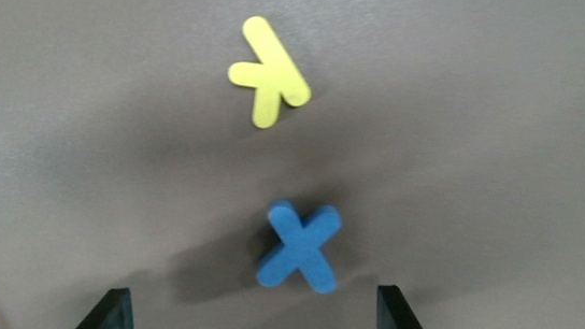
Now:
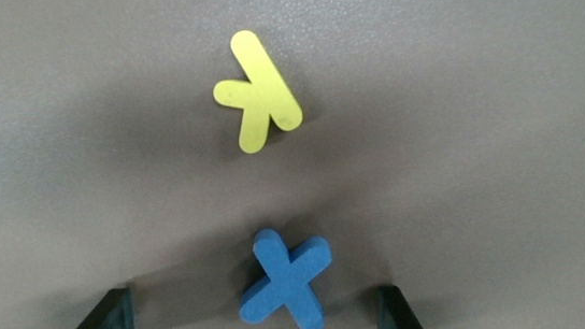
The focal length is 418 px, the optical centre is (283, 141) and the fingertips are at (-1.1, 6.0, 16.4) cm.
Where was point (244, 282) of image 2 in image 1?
[260, 248]
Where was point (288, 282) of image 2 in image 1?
[301, 247]
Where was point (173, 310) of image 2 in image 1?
[193, 281]
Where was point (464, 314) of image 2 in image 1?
[464, 296]
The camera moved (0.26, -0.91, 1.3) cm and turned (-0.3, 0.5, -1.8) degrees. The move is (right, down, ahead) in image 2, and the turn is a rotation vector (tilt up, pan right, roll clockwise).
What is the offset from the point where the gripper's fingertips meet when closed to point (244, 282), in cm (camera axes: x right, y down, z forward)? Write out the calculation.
Same point in image 1: (260, 248)
Lens distortion: small
With the camera's turn undone = (260, 248) rotated by (0.3, -0.5, 1.8) degrees = (253, 245)
Disparity in y = 245 − 282 = -37 px
Pixels from centre = 245 − 141 = 104 px
Depth = (focal length × move down − pixels from centre × move ahead) ÷ disparity = (418 × (-0.91) − 104 × 1.3) ÷ (-37) = (-380.38 − 135.2) ÷ (-37) = -515.58 ÷ (-37) = 13.9 cm
Right of the camera = (x − centre x) × depth ÷ focal length = (244 − 283) × 13.9 ÷ 418 = -1.3 cm
Down from the camera = (y − centre y) × depth ÷ focal length = (282 − 141) × 13.9 ÷ 418 = 4.7 cm
From the fingertips = (right, down, depth) − fingertips = (-1.3, 4.7, 13.9) − (-1.1, 6.0, 16.4) = (-0.2, -1.3, -2.5) cm
Between the fingers? maybe
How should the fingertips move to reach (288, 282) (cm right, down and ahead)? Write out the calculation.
Same point in image 1: (301, 247)
Lens distortion: small
With the camera's turn undone = (301, 247) rotated by (0.3, -0.5, 1.8) degrees = (294, 245)
Disparity in y = 245 − 282 = -37 px
Pixels from centre = 245 − 141 = 104 px
Depth = (focal length × move down − pixels from centre × move ahead) ÷ disparity = (418 × (-0.91) − 104 × 1.3) ÷ (-37) = (-380.38 − 135.2) ÷ (-37) = -515.58 ÷ (-37) = 13.9 cm
Right of the camera = (x − centre x) × depth ÷ focal length = (288 − 283) × 13.9 ÷ 418 = 0.2 cm
Down from the camera = (y − centre y) × depth ÷ focal length = (282 − 141) × 13.9 ÷ 418 = 4.7 cm
From the fingertips = (right, down, depth) − fingertips = (0.2, 4.7, 13.9) − (-1.1, 6.0, 16.4) = (1.3, -1.3, -2.5) cm
Between the fingers? maybe
